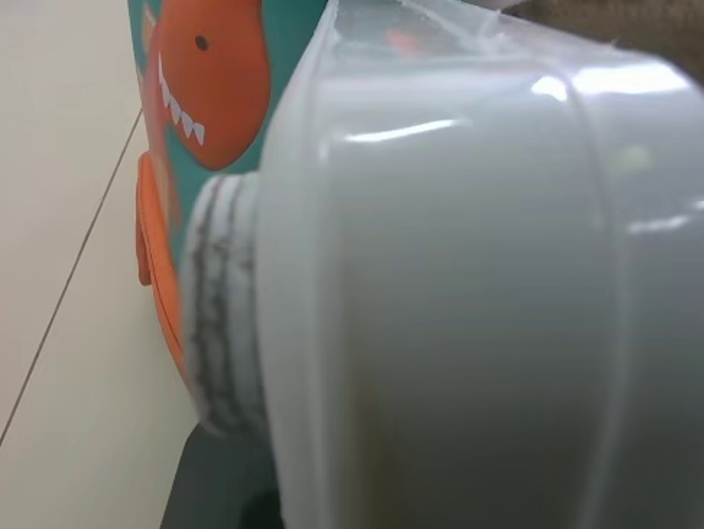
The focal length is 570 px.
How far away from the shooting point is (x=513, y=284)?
4.6cm

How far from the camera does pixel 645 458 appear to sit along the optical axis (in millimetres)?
48

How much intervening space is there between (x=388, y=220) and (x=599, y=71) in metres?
0.026

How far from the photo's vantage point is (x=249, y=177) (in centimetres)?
4.9

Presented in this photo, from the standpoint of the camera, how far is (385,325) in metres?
0.043

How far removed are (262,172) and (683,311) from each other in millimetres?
35

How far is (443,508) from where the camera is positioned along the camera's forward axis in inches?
1.84

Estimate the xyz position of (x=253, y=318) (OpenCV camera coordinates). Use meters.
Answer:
(-0.008, 0.004, 0.045)

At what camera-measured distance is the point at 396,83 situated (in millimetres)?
52

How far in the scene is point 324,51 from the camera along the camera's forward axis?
0.210 ft

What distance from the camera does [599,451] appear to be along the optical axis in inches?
1.91

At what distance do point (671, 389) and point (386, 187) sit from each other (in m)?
0.028

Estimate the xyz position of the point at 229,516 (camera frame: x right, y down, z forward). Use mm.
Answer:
(-13, 26, 57)

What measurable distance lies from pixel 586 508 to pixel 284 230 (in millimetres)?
35

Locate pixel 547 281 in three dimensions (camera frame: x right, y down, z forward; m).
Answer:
(0.016, 0.001, 0.046)

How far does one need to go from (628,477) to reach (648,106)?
32 mm

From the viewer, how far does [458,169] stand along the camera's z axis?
4.5 cm
